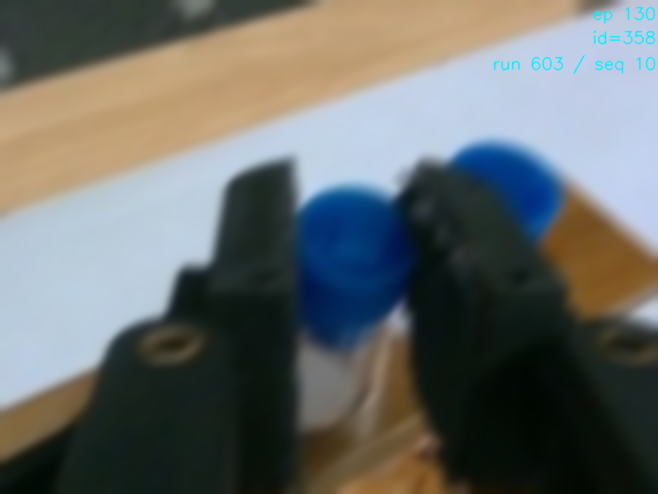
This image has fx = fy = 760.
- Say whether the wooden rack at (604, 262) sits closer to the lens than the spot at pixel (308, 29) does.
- Yes.
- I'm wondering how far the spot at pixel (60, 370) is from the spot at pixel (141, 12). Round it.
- Approximately 136 centimeters.
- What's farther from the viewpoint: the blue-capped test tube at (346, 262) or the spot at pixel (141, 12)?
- The spot at pixel (141, 12).
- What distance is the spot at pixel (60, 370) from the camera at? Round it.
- Approximately 22 centimeters.
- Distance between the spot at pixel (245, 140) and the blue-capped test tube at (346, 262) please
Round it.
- Approximately 21 centimeters.
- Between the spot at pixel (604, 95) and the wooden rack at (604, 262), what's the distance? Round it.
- Approximately 21 centimeters.
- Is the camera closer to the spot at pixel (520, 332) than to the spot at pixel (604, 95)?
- Yes.
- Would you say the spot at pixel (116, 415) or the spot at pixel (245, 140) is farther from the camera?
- The spot at pixel (245, 140).
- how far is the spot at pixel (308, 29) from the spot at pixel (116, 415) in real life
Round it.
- Approximately 35 centimeters.
